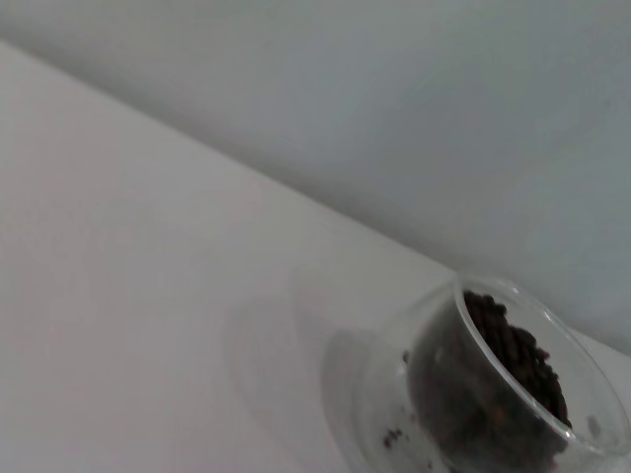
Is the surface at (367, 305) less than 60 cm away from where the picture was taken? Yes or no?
yes
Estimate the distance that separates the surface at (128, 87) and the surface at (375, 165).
Approximately 16.5 cm.
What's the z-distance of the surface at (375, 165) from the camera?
40.9 cm.
